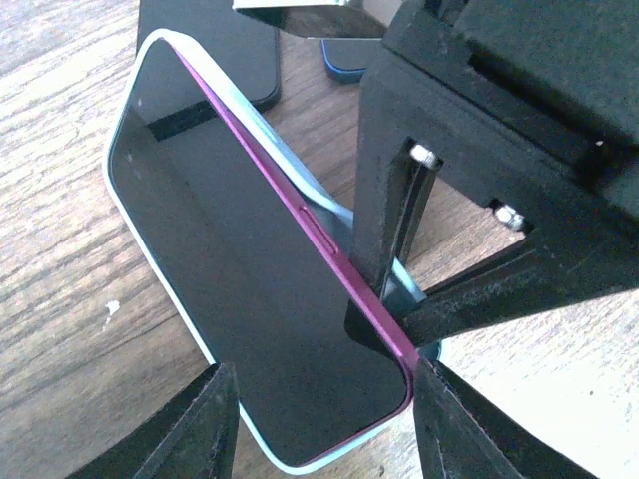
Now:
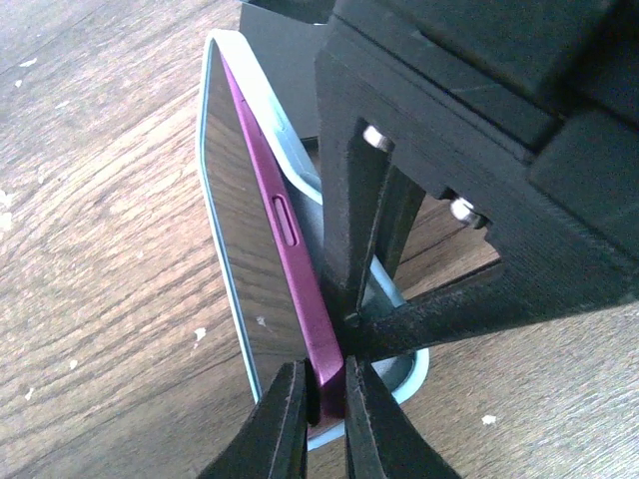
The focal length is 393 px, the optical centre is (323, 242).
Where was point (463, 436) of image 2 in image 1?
hidden
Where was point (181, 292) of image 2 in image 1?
[86, 264]
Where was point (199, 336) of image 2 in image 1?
[111, 310]
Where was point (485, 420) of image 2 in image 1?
hidden
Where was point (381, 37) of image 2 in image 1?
moved
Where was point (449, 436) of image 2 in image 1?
hidden
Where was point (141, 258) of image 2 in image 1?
[30, 228]
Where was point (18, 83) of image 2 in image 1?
out of view
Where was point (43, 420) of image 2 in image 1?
out of view
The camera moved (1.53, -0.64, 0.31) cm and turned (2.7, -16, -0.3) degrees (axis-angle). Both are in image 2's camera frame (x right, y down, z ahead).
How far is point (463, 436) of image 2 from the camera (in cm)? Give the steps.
Match in image 1: hidden, so can't triangulate
Depth ≈ 13.3 cm
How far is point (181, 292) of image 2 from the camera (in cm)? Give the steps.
Match in image 1: (86, 264)
Lens distortion: small
Corrected for the turn = (86, 264) rotated by (-2.7, 16, 0.3) degrees = (216, 278)
Shift in x = 216 - 181 = 35 px
Pixels from centre = 216 - 323 = -107 px
Depth = (focal length * move right - pixels from centre * move ahead) / shift = (393 * 1.53 - (-107) * 0.31) / 35 = (601.29 - (-33.17)) / 35 = 634.46 / 35 = 18.1 cm
